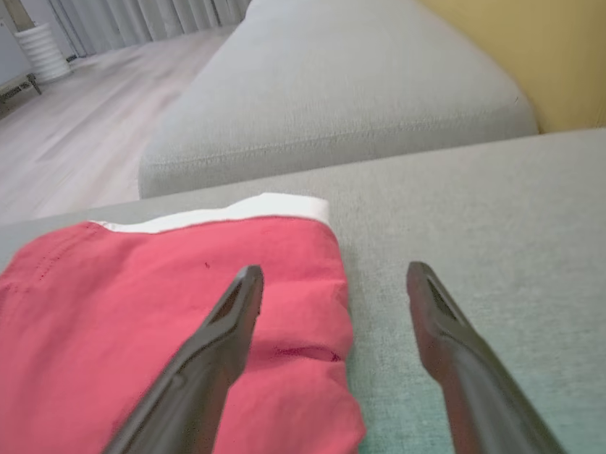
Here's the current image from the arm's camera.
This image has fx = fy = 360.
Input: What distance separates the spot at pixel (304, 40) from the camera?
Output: That's 68.3 centimeters.
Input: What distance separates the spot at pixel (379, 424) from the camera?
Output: That's 13.4 centimeters.
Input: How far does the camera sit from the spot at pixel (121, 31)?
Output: Roughly 326.4 centimeters.
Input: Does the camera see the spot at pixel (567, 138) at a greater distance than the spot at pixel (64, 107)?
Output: no
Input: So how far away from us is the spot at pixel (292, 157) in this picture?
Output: 46.2 centimeters, roughly.
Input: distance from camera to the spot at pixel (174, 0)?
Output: The spot at pixel (174, 0) sits about 309.5 centimeters away.
